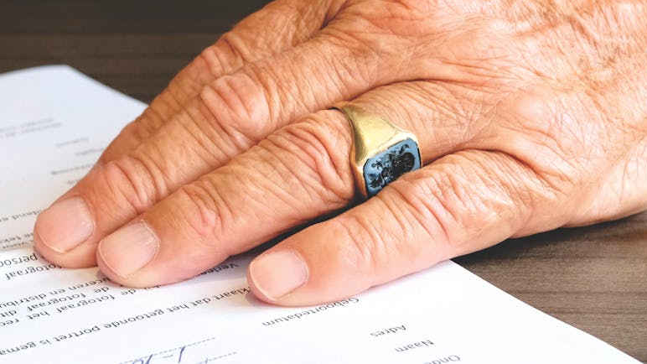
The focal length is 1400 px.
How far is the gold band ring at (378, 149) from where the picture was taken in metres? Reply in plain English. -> Relative to the camera, the gold band ring at (378, 149) sits at a depth of 0.311 m.
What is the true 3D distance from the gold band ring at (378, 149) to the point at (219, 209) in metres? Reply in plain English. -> The actual distance between the gold band ring at (378, 149) and the point at (219, 209) is close to 0.039 m.
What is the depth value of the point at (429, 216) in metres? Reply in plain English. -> Seen from the camera, the point at (429, 216) lies at a depth of 0.298 m.
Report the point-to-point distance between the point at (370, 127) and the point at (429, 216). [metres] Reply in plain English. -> A straight line from the point at (370, 127) to the point at (429, 216) would be 0.027 m long.
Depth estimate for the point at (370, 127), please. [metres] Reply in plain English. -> Relative to the camera, the point at (370, 127) sits at a depth of 0.314 m.
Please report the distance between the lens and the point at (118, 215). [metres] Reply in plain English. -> The distance from the camera to the point at (118, 215) is 0.315 m.
